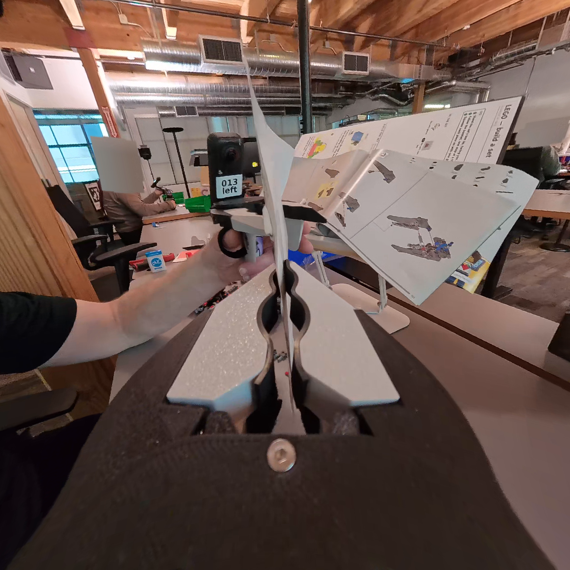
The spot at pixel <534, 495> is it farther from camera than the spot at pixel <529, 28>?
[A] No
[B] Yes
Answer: [A] No
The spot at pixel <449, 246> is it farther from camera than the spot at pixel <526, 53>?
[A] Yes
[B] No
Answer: [B] No
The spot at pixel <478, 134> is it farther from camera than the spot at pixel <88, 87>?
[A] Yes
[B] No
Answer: [B] No
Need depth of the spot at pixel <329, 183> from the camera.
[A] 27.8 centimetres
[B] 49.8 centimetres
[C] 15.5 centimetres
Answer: [B] 49.8 centimetres
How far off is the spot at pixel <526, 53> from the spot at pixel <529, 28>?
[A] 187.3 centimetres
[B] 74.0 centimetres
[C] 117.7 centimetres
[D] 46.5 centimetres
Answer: [D] 46.5 centimetres
